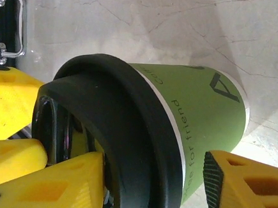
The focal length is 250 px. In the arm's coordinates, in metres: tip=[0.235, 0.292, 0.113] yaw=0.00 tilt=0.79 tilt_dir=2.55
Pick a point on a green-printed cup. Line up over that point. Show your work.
Green-printed cup: pixel (206, 108)
Going straight down, the gripper lands at: (156, 165)
Offset right in the picture ≈ 0.000 m
Offset up in the picture ≈ 0.016 m
Picture right, in the arm's axes = (cos(yaw), sin(yaw)) = (cos(0.00), sin(0.00)) = (1.000, 0.000)
Picture up, in the arm's axes = (-sin(yaw), cos(yaw)) = (0.000, 1.000)
Move = offset right · picture right + offset up · picture up = 0.000 · (1.000, 0.000) + 0.016 · (0.000, 1.000) = (0.000, 0.016) m
Target = tip + move = (0.235, 0.292) + (0.000, 0.016) = (0.235, 0.308) m
Length of the move = √(0.000² + 0.016²) = 0.016 m
Lined up already (within 0.02 m)? 0.016 < 0.02, so yes
